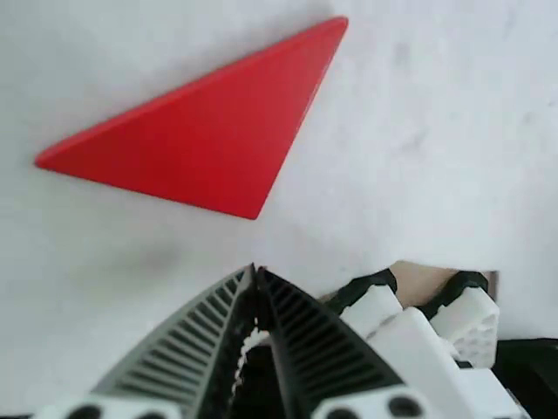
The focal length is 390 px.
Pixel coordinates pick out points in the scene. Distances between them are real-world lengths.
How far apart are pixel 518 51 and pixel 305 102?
0.075 m

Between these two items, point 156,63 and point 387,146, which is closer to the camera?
point 156,63

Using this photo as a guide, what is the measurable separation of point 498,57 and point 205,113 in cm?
9.9

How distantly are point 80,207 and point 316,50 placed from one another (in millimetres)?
92

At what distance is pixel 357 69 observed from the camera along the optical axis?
12.6cm

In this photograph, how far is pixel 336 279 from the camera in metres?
0.183

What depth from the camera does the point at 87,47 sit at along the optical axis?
4.16 inches

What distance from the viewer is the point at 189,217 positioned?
0.474 ft

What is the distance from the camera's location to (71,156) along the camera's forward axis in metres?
0.120

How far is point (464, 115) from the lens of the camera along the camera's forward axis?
14.5 cm

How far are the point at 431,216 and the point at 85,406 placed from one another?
0.481 ft

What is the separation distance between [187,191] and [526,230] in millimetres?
162

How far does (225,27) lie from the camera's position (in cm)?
11.0

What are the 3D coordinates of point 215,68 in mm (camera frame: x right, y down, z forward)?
(-19, -41, 116)

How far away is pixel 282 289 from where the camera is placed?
114 mm

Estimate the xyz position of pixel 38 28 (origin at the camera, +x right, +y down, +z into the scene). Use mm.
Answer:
(-61, -46, 100)

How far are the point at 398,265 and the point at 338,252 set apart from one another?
34mm

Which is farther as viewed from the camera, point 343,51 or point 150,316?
point 150,316

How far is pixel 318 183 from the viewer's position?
5.86 inches

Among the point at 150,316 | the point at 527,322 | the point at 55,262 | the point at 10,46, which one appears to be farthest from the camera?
the point at 527,322

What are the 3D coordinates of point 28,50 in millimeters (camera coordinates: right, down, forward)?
(-66, -42, 103)

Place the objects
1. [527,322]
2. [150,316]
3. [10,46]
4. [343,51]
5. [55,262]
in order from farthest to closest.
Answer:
[527,322], [150,316], [55,262], [343,51], [10,46]
